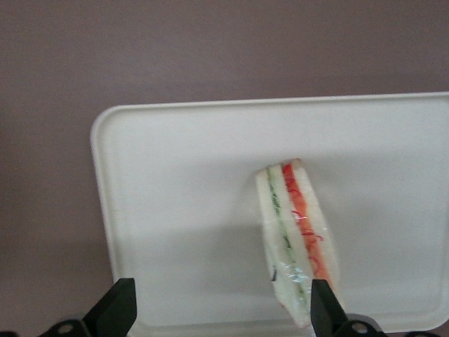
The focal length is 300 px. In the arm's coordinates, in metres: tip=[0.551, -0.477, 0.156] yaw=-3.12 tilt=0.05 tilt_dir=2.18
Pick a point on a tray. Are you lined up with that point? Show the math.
Tray: pixel (170, 175)
Going straight down, the gripper lands at: (231, 207)
Offset right in the picture ~ -0.060 m
Offset up in the picture ~ 0.035 m
Picture right, in the arm's axes = (cos(yaw), sin(yaw)) = (cos(-3.12), sin(-3.12)) = (-1.000, -0.022)
Picture up, in the arm's axes = (-sin(yaw), cos(yaw)) = (0.022, -1.000)
Move = offset right * picture right + offset up * picture up = -0.060 * (-1.000, -0.022) + 0.035 * (0.022, -1.000) = (0.061, -0.034) m
Target = tip + move = (0.551, -0.477) + (0.061, -0.034) = (0.612, -0.511) m
Distance to move = sqrt(0.061**2 + (-0.034)**2) = 0.070 m
Lined up (within 0.02 m)? 0.070 >= 0.02, so no
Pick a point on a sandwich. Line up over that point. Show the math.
Sandwich: pixel (291, 245)
Going straight down, the gripper lands at: (231, 207)
Offset right in the picture ~ 0.051 m
Offset up in the picture ~ -0.012 m
Picture right, in the arm's axes = (cos(yaw), sin(yaw)) = (cos(-3.12), sin(-3.12)) = (-1.000, -0.022)
Picture up, in the arm's axes = (-sin(yaw), cos(yaw)) = (0.022, -1.000)
Move = offset right * picture right + offset up * picture up = 0.051 * (-1.000, -0.022) + (-0.012) * (0.022, -1.000) = (-0.051, 0.011) m
Target = tip + move = (0.551, -0.477) + (-0.051, 0.011) = (0.500, -0.466) m
Distance to move = sqrt((-0.051)**2 + 0.011**2) = 0.052 m
Lined up already (within 0.02 m)? 0.052 >= 0.02, so no
